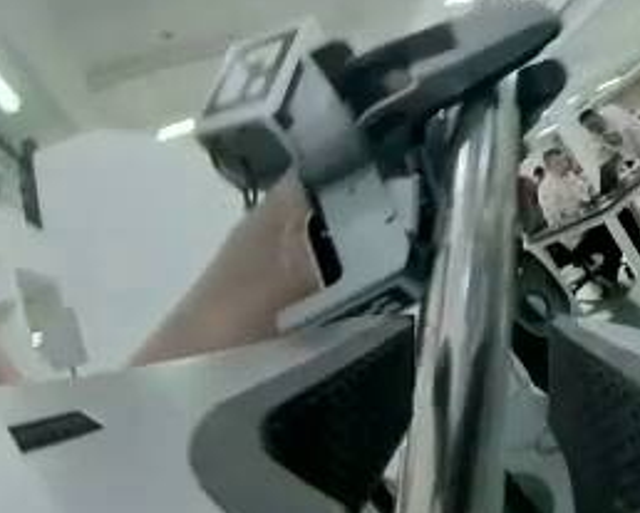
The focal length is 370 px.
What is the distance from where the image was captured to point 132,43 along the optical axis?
5.953 metres

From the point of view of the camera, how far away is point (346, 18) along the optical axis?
692.1 centimetres

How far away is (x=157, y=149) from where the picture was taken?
13.759 feet

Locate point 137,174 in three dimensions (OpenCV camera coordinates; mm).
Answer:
(-1961, -757, 4114)

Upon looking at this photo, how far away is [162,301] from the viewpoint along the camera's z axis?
3808 millimetres

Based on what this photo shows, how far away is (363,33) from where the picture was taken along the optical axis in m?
7.578

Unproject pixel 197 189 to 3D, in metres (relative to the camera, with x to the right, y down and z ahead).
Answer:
(-1.302, -0.647, 4.141)

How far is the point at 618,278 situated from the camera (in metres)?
2.565

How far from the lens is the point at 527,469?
1.551 meters

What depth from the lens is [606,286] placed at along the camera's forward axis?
2.556 m

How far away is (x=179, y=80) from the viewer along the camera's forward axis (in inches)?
287.76
